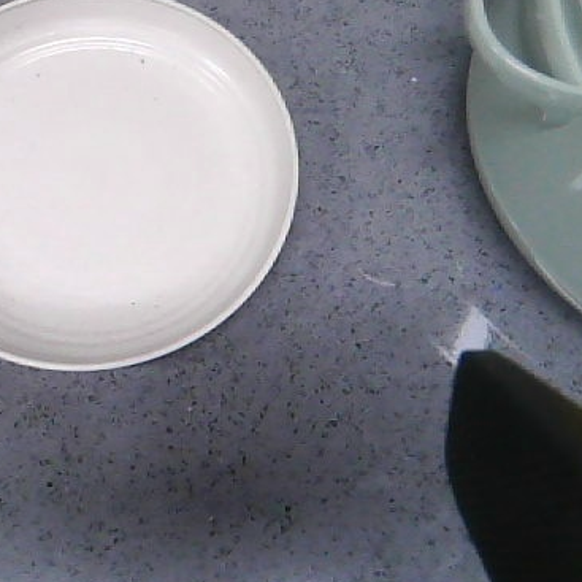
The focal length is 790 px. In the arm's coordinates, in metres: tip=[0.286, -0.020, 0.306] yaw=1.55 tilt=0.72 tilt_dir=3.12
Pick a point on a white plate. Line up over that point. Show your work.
White plate: pixel (88, 160)
Going straight down, the gripper lands at: (185, 467)
Error right in the picture ≈ -0.050 m
Error up in the picture ≈ 0.143 m
Picture right, in the arm's axes = (cos(yaw), sin(yaw)) = (cos(1.55), sin(1.55)) = (0.021, 1.000)
Picture up, in the arm's axes = (-sin(yaw), cos(yaw)) = (-1.000, 0.021)
Move = error right × picture right + error up × picture up = -0.050 × (0.021, 1.000) + 0.143 × (-1.000, 0.021) = (-0.144, -0.047) m
Target = tip + move = (0.286, -0.020) + (-0.144, -0.047) = (0.142, -0.067) m
Length of the move = √((-0.144)² + (-0.047)²) = 0.151 m
Already lined up (within 0.02 m)? 0.151 ≥ 0.02, so no
